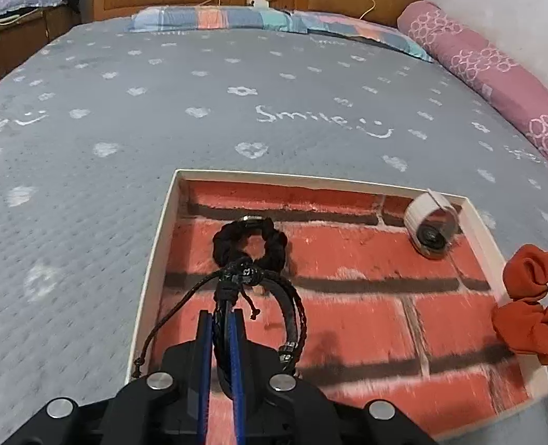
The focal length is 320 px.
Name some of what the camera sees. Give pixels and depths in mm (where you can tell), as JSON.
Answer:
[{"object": "black scrunchie", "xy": [250, 246]}, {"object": "black cord bracelet", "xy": [262, 310]}, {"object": "tray", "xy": [151, 269], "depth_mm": 204}, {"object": "grey bedspread", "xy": [65, 144], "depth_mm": 363}, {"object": "watch", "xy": [430, 225]}]

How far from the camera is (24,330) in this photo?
0.177 metres

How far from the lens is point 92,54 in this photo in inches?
28.71

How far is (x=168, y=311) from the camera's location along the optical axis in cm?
21.4

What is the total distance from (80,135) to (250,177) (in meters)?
0.275

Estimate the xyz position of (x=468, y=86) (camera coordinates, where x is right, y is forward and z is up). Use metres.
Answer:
(0.790, 1.019, 0.535)

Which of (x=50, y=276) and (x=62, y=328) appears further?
(x=50, y=276)

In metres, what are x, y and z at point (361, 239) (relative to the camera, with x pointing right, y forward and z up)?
(0.084, 0.299, -0.015)

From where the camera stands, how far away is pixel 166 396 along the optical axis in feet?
0.207

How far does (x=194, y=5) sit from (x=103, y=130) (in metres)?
1.244

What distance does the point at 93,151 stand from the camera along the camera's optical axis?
35.9 cm

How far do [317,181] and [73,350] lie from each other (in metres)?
0.256

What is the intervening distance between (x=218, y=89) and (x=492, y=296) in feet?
1.740

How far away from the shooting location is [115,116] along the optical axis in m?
0.436

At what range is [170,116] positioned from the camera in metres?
0.448

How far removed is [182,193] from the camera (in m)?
0.297

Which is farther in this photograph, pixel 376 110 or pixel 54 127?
pixel 376 110

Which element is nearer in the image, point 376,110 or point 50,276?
point 50,276
